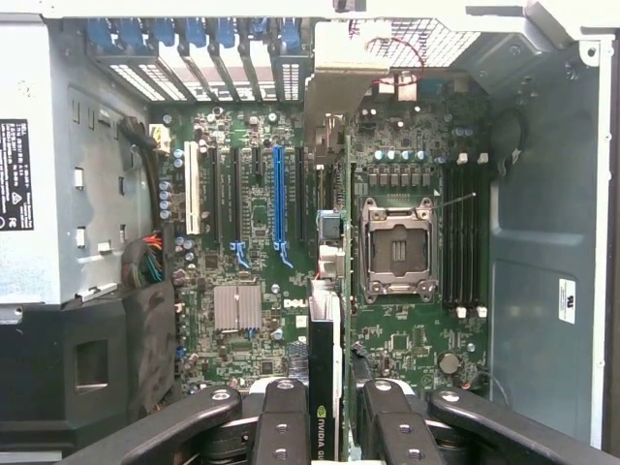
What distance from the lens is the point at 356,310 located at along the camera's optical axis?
0.38 m

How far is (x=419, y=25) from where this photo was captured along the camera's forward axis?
257 millimetres

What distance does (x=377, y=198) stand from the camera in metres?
0.37

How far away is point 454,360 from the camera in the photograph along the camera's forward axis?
379 millimetres

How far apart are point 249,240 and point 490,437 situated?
302mm

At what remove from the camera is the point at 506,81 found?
11.61 inches

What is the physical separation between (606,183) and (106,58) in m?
0.33

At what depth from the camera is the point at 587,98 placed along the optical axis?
0.782 ft

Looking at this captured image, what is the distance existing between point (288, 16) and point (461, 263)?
273 millimetres

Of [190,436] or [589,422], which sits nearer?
[190,436]

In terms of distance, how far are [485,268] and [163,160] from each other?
332mm

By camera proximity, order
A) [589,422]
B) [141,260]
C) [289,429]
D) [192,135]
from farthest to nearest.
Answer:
[192,135] → [141,260] → [589,422] → [289,429]

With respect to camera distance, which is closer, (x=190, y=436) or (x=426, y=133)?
(x=190, y=436)

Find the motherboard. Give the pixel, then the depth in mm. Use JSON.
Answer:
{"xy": [233, 252], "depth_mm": 369}

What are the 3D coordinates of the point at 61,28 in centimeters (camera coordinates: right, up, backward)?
(-15.0, 12.6, -22.9)

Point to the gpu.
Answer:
[326,378]

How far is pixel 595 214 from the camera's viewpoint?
23.6 cm

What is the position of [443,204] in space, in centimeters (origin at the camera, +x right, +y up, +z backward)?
(12.8, 3.1, -36.5)

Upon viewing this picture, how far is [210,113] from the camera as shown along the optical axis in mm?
364
